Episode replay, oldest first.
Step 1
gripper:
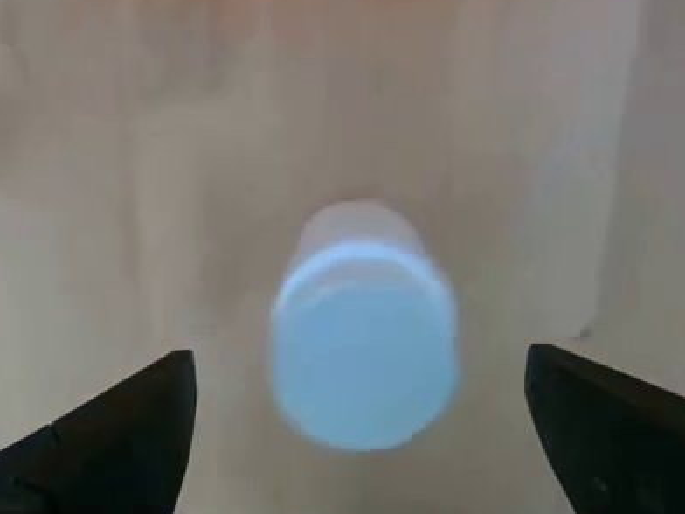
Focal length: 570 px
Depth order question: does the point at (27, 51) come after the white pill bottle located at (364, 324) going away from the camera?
yes

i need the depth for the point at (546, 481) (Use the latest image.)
approx. 184 mm

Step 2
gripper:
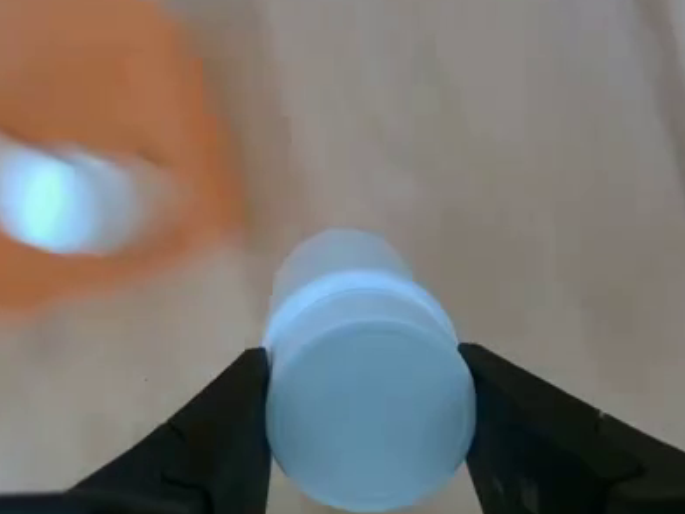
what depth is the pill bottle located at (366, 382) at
approx. 92 mm

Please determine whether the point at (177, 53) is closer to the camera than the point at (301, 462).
no

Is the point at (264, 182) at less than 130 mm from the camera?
no

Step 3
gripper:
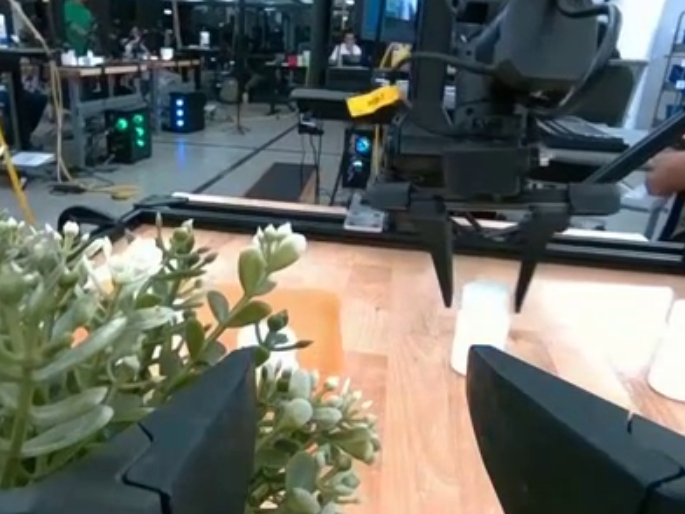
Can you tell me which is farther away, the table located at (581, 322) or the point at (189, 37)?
the point at (189, 37)

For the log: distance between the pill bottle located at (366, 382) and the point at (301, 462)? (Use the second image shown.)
approx. 17 mm

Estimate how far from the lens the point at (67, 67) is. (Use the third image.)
approx. 3492 mm

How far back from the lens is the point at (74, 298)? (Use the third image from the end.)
approx. 166 mm

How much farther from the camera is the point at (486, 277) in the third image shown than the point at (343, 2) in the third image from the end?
516 mm

